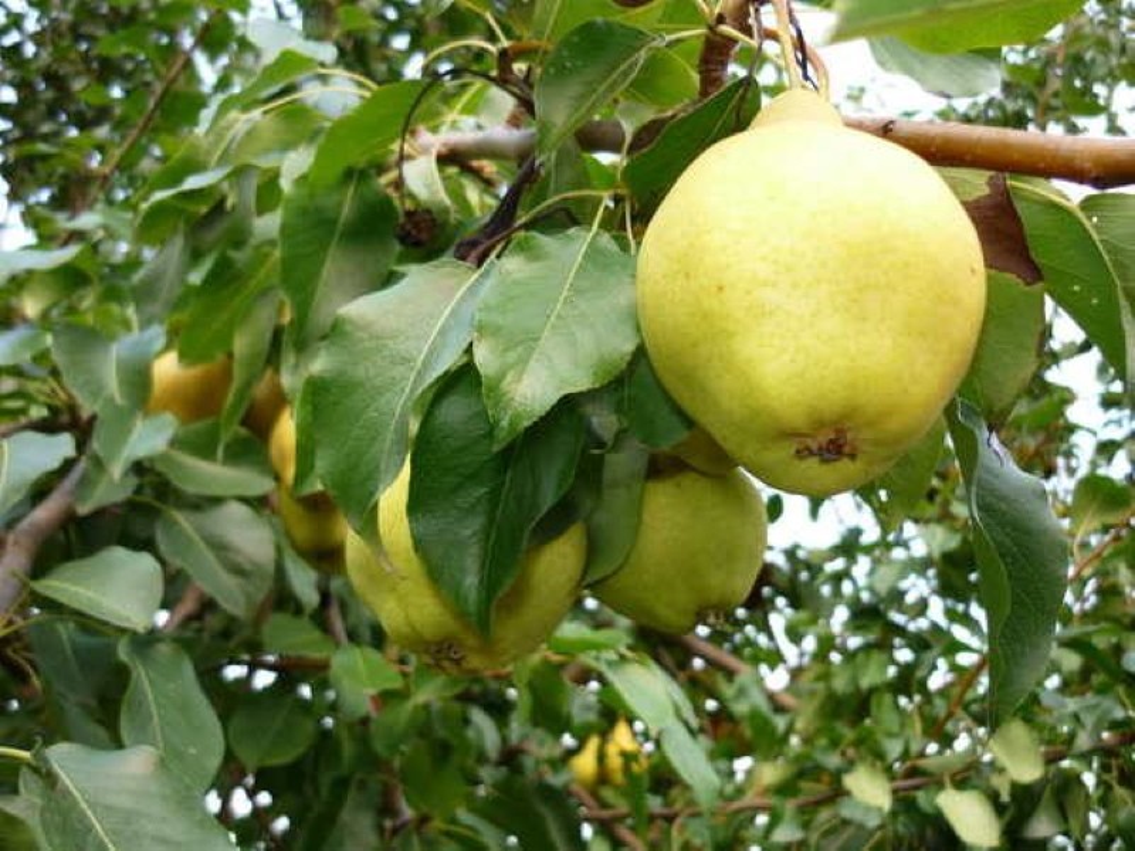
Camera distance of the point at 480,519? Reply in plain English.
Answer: Depth: 65.7 cm.
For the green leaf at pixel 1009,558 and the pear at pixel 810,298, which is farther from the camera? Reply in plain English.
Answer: The farther one is the green leaf.
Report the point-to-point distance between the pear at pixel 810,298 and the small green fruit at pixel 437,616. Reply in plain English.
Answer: Close to 20.2 cm.
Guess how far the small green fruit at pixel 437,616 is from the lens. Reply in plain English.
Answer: I'd estimate 70.8 cm.
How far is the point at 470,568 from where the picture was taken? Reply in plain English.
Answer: Depth: 65.7 cm.
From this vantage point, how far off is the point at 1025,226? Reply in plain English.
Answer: Around 66.2 cm.
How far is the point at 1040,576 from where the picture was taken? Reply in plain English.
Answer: About 66.8 cm from the camera.
